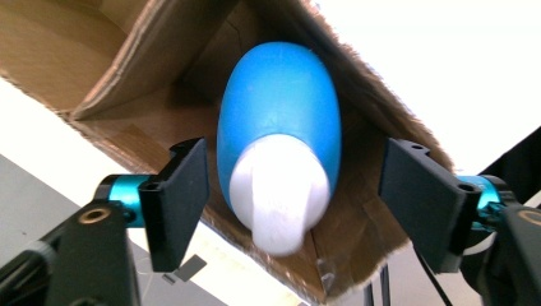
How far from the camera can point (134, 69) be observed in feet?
0.41

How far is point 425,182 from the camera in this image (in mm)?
82

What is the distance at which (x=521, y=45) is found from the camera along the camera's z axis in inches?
10.15

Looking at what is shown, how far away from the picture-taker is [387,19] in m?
0.25

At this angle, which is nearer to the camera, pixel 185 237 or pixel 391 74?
pixel 185 237

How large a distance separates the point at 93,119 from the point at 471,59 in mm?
313

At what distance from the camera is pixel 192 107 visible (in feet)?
0.74

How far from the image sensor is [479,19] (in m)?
0.25

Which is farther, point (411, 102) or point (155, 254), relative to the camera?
point (411, 102)

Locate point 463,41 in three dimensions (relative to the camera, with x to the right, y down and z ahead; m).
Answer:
(0.180, -0.104, 0.256)

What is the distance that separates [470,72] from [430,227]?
0.838ft

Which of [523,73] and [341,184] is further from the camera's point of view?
[523,73]

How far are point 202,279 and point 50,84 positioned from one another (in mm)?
312

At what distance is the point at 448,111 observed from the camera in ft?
0.91

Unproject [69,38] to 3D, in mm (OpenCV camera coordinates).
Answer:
(-124, -71, 169)

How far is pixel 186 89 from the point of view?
0.25 m

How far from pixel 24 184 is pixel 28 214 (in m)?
0.14

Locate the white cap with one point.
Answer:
(278, 198)
